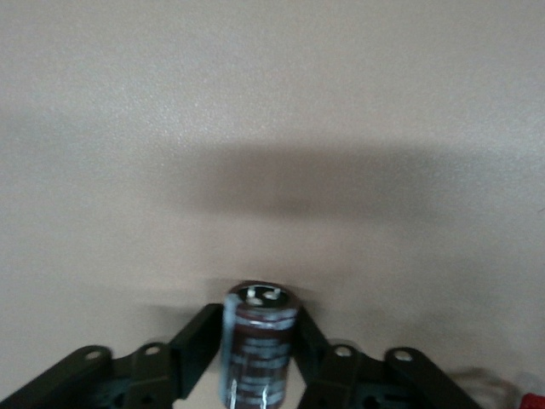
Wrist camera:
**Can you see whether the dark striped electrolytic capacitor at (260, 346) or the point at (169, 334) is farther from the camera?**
point at (169, 334)

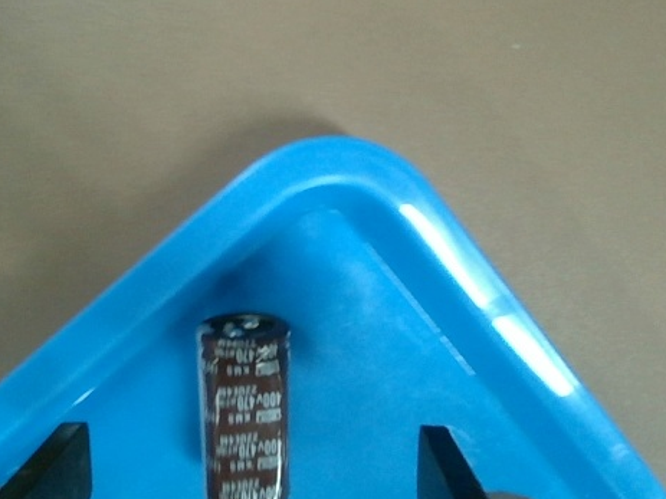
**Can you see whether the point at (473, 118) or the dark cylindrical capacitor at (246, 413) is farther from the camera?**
point at (473, 118)

